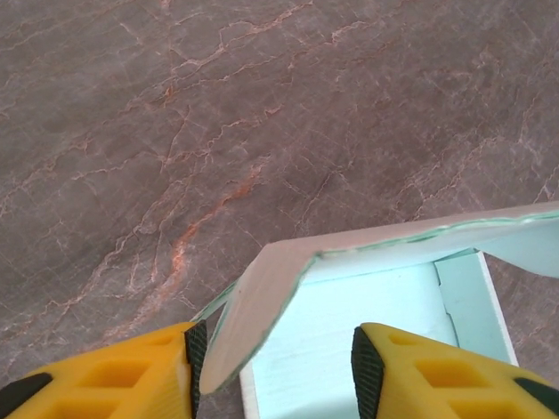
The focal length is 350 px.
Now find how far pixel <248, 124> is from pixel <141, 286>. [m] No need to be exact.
Estimated: 0.13 metres.
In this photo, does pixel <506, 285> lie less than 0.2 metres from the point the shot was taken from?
no
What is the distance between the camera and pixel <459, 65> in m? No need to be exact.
Approximately 0.31 metres.
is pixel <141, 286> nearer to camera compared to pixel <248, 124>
yes
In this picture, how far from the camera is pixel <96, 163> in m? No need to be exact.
0.22 metres from the camera.
